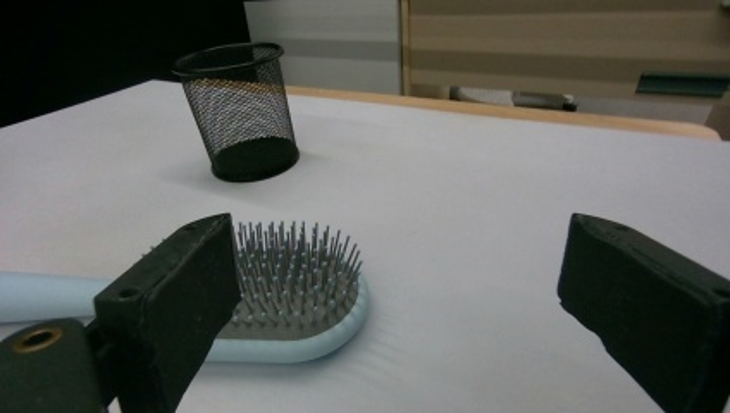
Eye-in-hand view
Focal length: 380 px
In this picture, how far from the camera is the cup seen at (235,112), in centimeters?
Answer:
29 cm or so.
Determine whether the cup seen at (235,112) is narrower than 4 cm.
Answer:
no
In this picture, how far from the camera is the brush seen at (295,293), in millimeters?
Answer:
I'd estimate 181 mm.
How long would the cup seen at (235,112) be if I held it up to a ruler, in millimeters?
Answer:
128 mm.
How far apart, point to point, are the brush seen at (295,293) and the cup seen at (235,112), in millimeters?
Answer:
They're about 175 mm apart.
